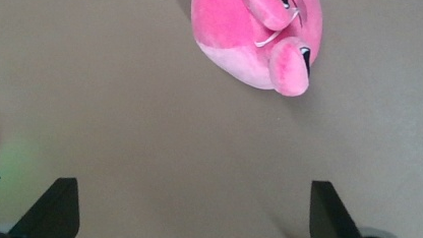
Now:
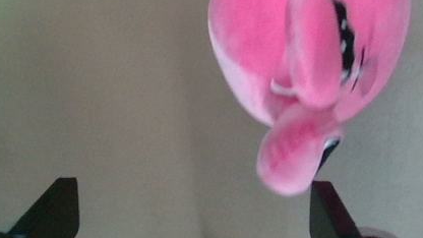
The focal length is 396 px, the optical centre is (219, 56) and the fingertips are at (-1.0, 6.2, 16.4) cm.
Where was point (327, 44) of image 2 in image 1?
out of view
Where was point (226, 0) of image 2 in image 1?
[204, 20]
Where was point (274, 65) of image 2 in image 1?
[250, 32]
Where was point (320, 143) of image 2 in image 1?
[298, 50]
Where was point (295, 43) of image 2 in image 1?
out of view
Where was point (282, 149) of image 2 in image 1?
[281, 64]
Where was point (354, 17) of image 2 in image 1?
out of view
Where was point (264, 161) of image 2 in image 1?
[276, 78]
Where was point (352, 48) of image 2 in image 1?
out of view
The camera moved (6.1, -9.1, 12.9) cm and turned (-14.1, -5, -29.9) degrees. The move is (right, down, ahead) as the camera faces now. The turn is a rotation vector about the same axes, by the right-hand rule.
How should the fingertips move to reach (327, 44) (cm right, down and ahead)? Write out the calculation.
Match in image 1: out of view, so can't triangulate
Depth ≈ 18.8 cm
Right of the camera = (x − centre x) × depth / focal length = (327 − 219) × 18.8 / 396 = 5.1 cm
Down from the camera = (y − centre y) × depth / focal length = (44 − 56) × 18.8 / 396 = -0.6 cm
From the fingertips = (right, down, depth) − fingertips = (5.1, -0.6, 18.8) − (-1.0, 6.2, 16.4) = (6.1, -6.8, 2.4) cm
Between the fingers? no
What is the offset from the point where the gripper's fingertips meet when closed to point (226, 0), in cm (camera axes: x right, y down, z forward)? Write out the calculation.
Match in image 1: (204, 20)
Lens distortion: small
Without the rotation = (204, 20) rotated by (14.1, 5, 29.9) degrees = (284, -72)
Shift in y = -72 − 0 = -72 px
Pixels from centre = -72 − 56 = -128 px
Depth = (focal length × move down − pixels from centre × move ahead) / shift = (396 × (-9.1) − (-128) × 12.9) / (-72) = (-3603.6 − (-1651.2)) / (-72) = -1952.4 / (-72) = 27.1 cm
Right of the camera = (x − centre x) × depth / focal length = (226 − 219) × 27.1 / 396 = 0.5 cm
Down from the camera = (y − centre y) × depth / focal length = (0 − 56) × 27.1 / 396 = -3.8 cm
From the fingertips = (right, down, depth) − fingertips = (0.5, -3.8, 27.1) − (-1.0, 6.2, 16.4) = (1.5, -10.0, 10.7) cm
Between the fingers? no
